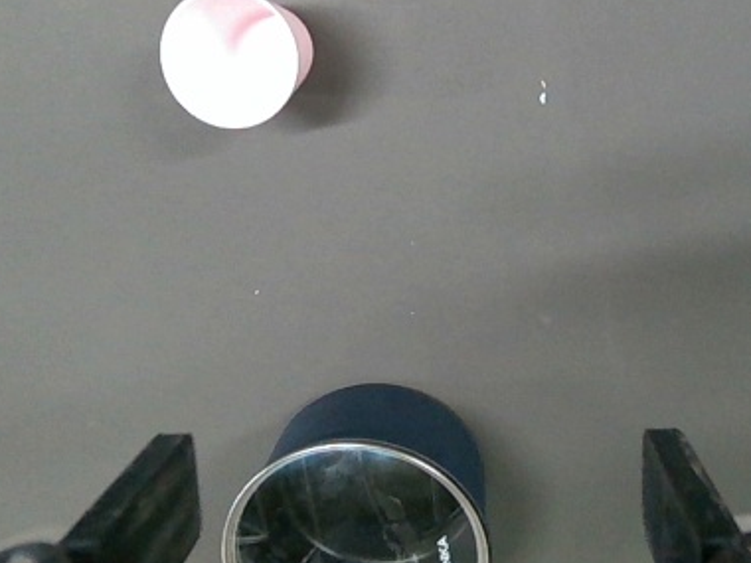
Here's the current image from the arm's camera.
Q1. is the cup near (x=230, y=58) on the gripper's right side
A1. no

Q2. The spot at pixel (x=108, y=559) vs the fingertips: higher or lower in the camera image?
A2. lower

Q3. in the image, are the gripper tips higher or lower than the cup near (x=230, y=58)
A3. lower

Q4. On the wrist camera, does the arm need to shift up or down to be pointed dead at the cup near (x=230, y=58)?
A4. up

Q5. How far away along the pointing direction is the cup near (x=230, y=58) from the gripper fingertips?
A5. 32.9cm

